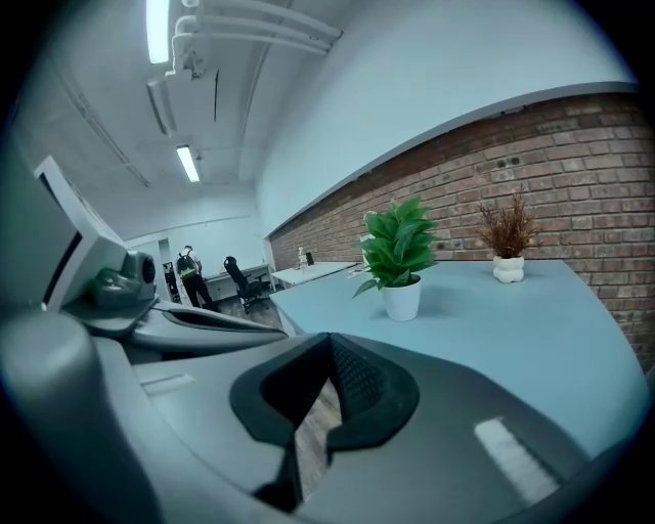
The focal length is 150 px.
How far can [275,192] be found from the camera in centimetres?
231.6

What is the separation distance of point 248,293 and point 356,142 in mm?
2753

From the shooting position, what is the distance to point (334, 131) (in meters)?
0.995

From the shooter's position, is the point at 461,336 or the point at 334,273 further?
the point at 334,273

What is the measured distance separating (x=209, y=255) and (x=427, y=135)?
428.7cm

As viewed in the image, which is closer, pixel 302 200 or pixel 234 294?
pixel 302 200

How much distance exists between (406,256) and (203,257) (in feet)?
13.888

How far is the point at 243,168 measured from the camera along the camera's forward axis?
300.3 centimetres

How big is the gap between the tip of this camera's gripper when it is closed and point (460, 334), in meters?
0.298

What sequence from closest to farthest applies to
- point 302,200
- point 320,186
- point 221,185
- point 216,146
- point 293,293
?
point 293,293 < point 320,186 < point 302,200 < point 216,146 < point 221,185

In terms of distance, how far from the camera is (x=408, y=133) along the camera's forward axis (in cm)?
59.0

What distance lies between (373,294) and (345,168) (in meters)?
0.913

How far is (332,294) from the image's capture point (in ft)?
2.096

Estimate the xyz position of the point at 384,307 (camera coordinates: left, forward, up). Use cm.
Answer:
(-16.0, 42.7, -14.2)

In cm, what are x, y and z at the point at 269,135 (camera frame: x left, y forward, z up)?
(103.4, 214.9, 213.9)

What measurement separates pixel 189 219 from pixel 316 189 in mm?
3571

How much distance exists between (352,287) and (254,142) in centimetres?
314.8

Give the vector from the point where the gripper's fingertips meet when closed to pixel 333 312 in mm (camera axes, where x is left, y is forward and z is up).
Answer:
(-18, 361, -114)

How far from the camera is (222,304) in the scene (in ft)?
10.421

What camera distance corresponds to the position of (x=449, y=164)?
58.0 centimetres

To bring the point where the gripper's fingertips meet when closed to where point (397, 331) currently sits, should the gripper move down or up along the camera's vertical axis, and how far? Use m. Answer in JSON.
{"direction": "down", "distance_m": 0.104}

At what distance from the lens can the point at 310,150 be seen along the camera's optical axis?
51.27 inches

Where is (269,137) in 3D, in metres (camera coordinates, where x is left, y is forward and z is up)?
(1.032, 2.158, 2.098)

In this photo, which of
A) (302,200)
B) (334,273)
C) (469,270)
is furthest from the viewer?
(302,200)

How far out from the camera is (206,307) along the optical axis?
2.468 m

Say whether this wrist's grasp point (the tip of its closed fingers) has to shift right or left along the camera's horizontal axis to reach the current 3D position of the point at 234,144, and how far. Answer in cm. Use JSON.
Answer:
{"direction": "left", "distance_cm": 170.5}

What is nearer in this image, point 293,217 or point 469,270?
point 469,270
